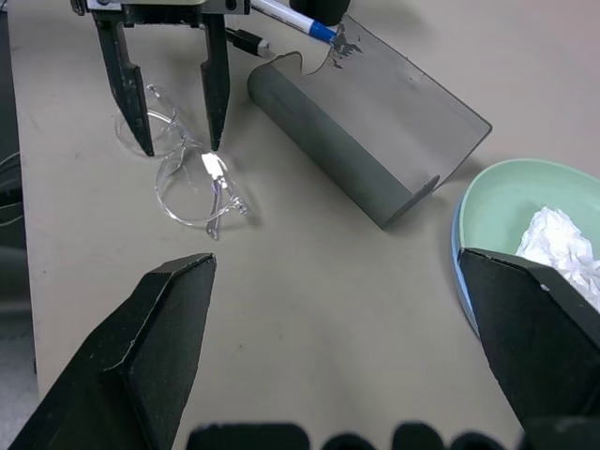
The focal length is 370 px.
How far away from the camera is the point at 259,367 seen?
186 mm

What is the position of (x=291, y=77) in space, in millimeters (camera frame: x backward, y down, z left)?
(-267, -107, 2)

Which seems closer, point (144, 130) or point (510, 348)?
point (510, 348)

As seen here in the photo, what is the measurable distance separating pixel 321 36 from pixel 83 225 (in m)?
0.254

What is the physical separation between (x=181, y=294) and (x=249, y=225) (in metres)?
0.150

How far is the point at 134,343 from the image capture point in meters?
0.061

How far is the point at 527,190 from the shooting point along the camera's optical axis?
0.901 feet

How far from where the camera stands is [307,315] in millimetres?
205

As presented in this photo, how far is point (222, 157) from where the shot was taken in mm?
252

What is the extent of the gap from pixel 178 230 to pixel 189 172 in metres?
0.044

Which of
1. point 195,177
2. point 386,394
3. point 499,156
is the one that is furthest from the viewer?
point 499,156

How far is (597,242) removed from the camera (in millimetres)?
275

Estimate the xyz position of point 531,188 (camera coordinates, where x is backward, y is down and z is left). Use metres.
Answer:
(-0.276, -0.027, -0.179)

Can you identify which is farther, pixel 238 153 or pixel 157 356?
pixel 238 153

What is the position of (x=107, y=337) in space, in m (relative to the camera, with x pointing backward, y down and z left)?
(-0.062, 0.019, 0.032)

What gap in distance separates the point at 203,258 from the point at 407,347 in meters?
0.154

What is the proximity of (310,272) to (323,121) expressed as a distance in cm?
10.2

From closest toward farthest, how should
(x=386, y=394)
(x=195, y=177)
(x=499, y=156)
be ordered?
(x=386, y=394), (x=195, y=177), (x=499, y=156)

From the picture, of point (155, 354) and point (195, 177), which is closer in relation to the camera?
point (155, 354)

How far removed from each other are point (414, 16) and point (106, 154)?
35.5 cm

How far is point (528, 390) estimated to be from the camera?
7.3 centimetres

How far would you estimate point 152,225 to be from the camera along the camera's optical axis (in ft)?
0.711

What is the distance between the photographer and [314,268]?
0.727ft
